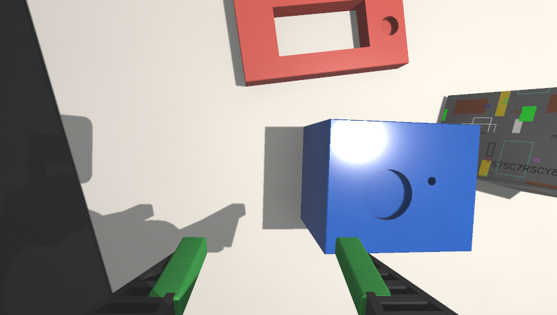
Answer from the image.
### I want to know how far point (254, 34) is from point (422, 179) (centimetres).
13.8 cm

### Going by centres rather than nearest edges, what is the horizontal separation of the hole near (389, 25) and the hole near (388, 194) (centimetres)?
11.5 cm

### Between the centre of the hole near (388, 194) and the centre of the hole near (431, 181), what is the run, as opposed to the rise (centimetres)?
2.6 cm

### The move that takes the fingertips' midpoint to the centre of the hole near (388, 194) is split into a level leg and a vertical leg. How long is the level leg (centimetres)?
6.6 cm

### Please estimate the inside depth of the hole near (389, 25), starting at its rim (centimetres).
0.6 cm

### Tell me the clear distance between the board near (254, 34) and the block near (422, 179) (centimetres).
3.5 cm

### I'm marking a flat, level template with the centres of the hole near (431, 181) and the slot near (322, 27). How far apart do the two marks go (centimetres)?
11.2 cm

